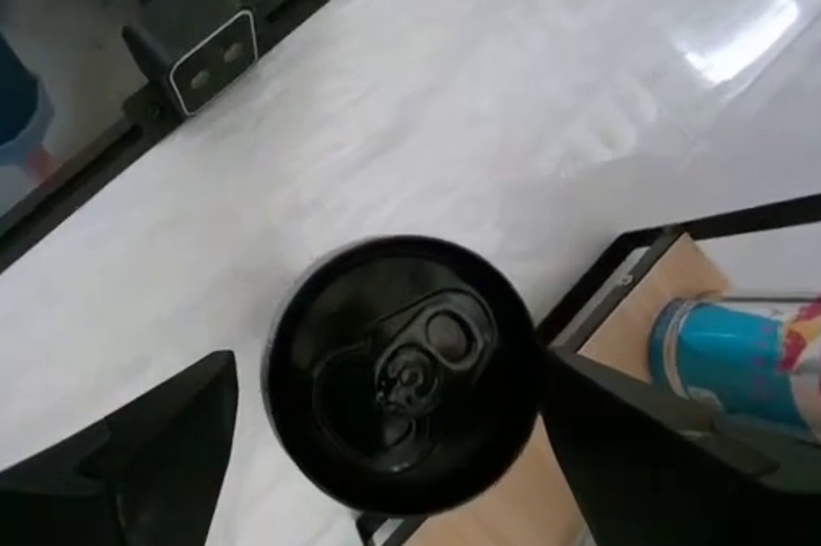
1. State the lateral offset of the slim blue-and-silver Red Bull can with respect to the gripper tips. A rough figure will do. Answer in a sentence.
Seen from the wrist camera, the slim blue-and-silver Red Bull can is offset from the fingertips by 13 cm to the right.
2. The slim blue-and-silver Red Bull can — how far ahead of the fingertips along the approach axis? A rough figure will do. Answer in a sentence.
Moving straight along its axis, the tool tip reaches the level of the slim blue-and-silver Red Bull can after 6 cm.
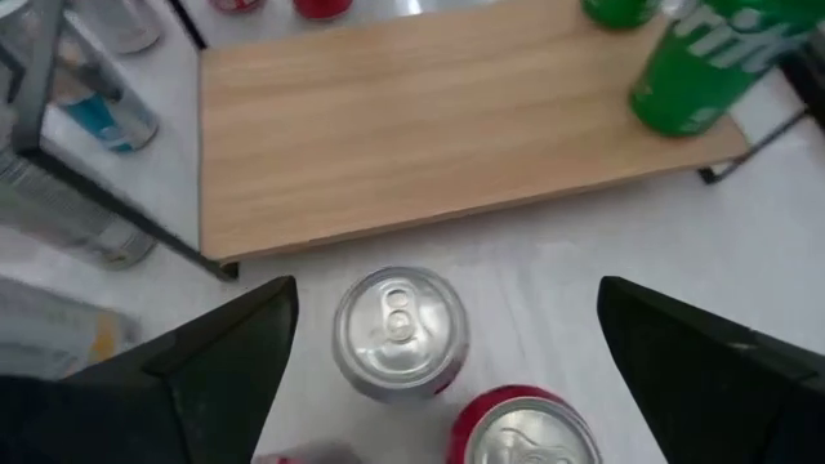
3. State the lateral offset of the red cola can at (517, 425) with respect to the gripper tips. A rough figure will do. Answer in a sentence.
Seen from the wrist camera, the red cola can at (517, 425) is offset from the fingertips by 3 cm to the right.
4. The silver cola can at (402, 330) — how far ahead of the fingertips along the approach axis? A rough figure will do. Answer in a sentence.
Moving straight along its axis, the tool tip reaches the level of the silver cola can at (402, 330) after 6 cm.
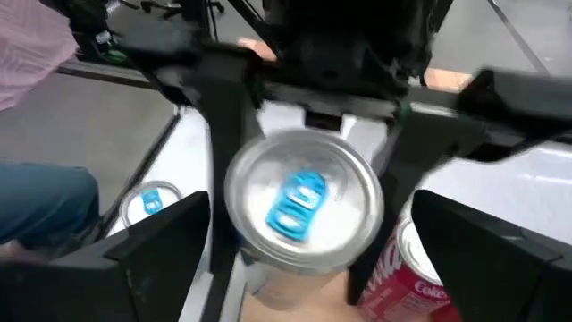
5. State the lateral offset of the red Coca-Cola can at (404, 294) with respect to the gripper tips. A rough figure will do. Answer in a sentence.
Seen from the wrist camera, the red Coca-Cola can at (404, 294) is offset from the fingertips by 7 cm to the right.
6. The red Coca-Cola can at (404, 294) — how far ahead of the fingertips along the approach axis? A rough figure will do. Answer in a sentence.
Moving straight along its axis, the tool tip reaches the level of the red Coca-Cola can at (404, 294) after 6 cm.
